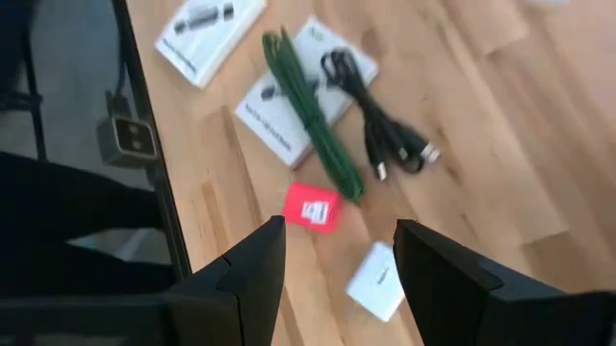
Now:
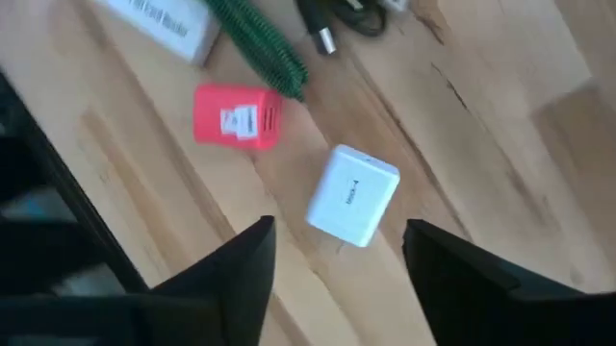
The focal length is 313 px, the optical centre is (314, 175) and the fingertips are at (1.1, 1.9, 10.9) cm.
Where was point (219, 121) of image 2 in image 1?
[302, 208]
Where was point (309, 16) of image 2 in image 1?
[372, 153]
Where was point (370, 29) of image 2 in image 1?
[411, 169]
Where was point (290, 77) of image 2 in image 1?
[353, 189]
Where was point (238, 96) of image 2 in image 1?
[318, 195]
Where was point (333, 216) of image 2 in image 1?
[366, 291]
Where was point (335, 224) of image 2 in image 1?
[366, 298]
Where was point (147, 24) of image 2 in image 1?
[267, 139]
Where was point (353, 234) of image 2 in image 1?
[379, 309]
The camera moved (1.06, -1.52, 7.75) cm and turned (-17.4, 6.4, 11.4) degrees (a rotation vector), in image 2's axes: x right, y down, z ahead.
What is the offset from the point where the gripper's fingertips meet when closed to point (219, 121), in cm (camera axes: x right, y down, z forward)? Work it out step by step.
Same point in image 1: (302, 208)
Lens distortion: small
With the camera's turn undone = (302, 208) rotated by (17.4, -6.4, -11.4) degrees = (264, 118)
Parallax in x = 264 - 219 = 45 px
Pixels from centre = 264 - 314 = -50 px
Depth = (focal length * move right - pixels from centre * move ahead) / parallax = (313 * 1.06 - (-50) * 7.75) / 45 = (331.78 - (-387.5)) / 45 = 719.28 / 45 = 16.0 cm
Right of the camera = (x - centre x) * depth / focal length = (219 - 314) * 16.0 / 313 = -4.9 cm
Down from the camera = (y - centre y) * depth / focal length = (121 - 175) * 16.0 / 313 = -2.8 cm
From the fingertips = (right, down, depth) - fingertips = (-4.9, -2.8, 16.0) - (1.1, 1.9, 10.9) = (-6.0, -4.7, 5.1) cm
Would the fingertips close on that exact spot? no
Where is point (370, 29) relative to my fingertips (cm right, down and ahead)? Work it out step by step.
Same point in image 1: (411, 169)
Lens distortion: small
With the camera's turn undone = (411, 169) rotated by (17.4, -6.4, -11.4) degrees = (366, 56)
Parallax in y = 56 - 29 = 27 px
Pixels from centre = 56 - 175 = -119 px
Depth = (focal length * move down - pixels from centre * move ahead) / parallax = (313 * (-1.52) - (-119) * 7.75) / 27 = (-475.76 - (-922.25)) / 27 = 446.49 / 27 = 16.5 cm
Right of the camera = (x - centre x) * depth / focal length = (370 - 314) * 16.5 / 313 = 3.0 cm
Down from the camera = (y - centre y) * depth / focal length = (29 - 175) * 16.5 / 313 = -7.7 cm
From the fingertips = (right, down, depth) - fingertips = (3.0, -7.7, 16.5) - (1.1, 1.9, 10.9) = (1.9, -9.6, 5.6) cm
Would the fingertips close on that exact spot? no
